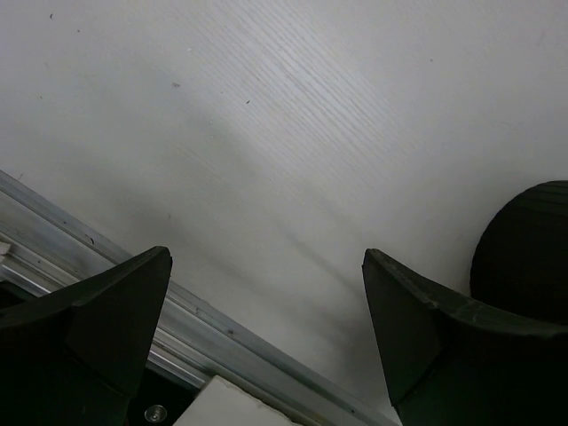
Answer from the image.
[request] Quick one: how much further out is the spot at pixel (x=358, y=196) than the spot at pixel (x=159, y=299)?
[reply] ~178 millimeters
[request] Depth of the spot at pixel (x=327, y=15) from the viewer?
[reply] ~273 millimeters
[request] Depth to the spot at pixel (x=123, y=208), please.
[reply] ~281 millimeters
[request] Estimate the true distance between the spot at pixel (x=64, y=280) and the spot at pixel (x=358, y=196).
[reply] ~265 millimeters
